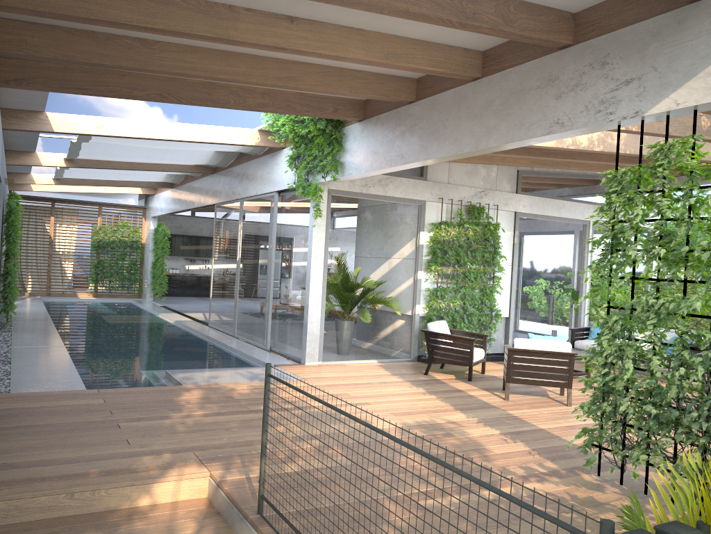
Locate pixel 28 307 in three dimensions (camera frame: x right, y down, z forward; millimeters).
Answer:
(-8224, 1023, 15502)

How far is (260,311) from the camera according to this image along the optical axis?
1099cm

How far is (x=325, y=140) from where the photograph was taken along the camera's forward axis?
8.44m

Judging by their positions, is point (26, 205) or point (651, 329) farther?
point (26, 205)

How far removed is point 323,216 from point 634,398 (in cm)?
570

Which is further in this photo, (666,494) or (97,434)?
(97,434)

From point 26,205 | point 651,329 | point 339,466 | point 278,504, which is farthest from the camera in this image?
point 26,205

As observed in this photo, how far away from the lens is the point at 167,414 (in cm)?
592

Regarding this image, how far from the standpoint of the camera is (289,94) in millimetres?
7492

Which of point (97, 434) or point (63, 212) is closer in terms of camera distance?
point (97, 434)

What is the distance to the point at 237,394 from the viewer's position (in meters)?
6.93

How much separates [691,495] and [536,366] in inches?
219

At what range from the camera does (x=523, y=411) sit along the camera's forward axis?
687 cm

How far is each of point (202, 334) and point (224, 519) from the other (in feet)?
28.7

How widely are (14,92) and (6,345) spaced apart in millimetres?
4066

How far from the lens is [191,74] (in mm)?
5769

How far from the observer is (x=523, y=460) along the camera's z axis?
508 centimetres

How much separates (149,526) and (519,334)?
8606mm

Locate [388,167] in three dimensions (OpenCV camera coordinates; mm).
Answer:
(395, -1193, 7374)

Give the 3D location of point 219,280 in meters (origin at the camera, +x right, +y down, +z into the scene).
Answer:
(-2.91, 0.29, 13.21)

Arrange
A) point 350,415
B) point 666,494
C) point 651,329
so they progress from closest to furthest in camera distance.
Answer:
point 666,494, point 350,415, point 651,329

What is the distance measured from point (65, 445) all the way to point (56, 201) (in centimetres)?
1692

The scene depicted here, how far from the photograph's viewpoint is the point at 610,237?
4.59 meters
